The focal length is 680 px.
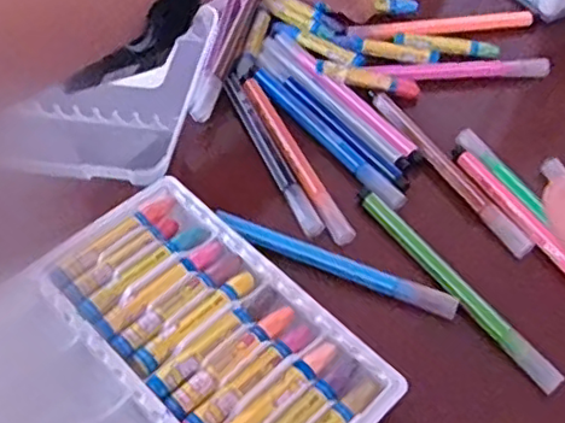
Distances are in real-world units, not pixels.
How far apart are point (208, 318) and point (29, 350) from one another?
8.0 centimetres

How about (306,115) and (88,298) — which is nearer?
(88,298)

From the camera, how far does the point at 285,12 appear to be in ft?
1.52

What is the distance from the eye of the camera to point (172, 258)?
1.087 feet

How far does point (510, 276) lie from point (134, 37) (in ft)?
0.71

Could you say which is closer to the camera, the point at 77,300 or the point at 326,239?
the point at 77,300

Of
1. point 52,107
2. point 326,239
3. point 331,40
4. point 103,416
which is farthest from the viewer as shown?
point 331,40

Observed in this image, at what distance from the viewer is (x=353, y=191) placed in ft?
1.23

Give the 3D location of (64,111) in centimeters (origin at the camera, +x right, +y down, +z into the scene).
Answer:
(-12.9, -5.9, 40.3)

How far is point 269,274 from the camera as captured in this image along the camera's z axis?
32.6 centimetres

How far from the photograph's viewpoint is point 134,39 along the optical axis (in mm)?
317

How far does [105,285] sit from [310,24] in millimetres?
233

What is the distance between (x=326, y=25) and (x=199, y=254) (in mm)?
203

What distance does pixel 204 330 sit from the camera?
308mm

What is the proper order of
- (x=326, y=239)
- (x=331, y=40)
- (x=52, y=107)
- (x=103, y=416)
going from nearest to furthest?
1. (x=103, y=416)
2. (x=326, y=239)
3. (x=52, y=107)
4. (x=331, y=40)

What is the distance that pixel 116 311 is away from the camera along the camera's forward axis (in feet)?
1.03

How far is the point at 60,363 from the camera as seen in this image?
0.987 ft

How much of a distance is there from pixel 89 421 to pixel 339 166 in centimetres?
18.6

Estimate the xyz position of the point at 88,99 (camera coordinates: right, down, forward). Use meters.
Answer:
(-0.115, -0.067, 0.404)

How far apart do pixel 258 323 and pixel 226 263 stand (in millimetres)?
38

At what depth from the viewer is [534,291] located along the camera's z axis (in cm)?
33.5

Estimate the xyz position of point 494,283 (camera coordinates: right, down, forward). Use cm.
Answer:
(10.6, 3.6, 34.3)

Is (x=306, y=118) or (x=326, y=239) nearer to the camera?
(x=326, y=239)
